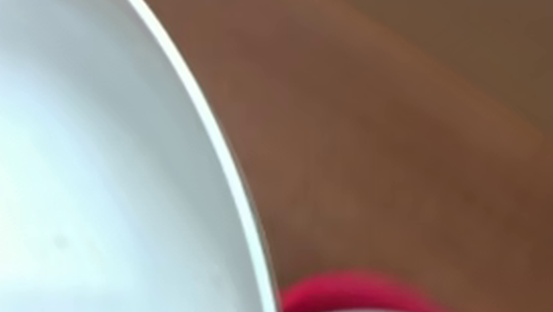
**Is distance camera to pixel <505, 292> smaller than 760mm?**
Yes

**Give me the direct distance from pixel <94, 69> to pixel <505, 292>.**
My estimate is 262mm.

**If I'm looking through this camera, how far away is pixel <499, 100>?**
Close to 425mm.

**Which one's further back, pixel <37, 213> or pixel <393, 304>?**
Pixel <393, 304>.

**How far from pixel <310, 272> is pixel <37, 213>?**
Approximately 189mm.

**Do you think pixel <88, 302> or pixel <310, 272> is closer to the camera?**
Pixel <88, 302>, by the look of it.

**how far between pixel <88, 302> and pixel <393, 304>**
Just about 189mm.

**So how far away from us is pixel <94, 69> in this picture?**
It's 130mm away.

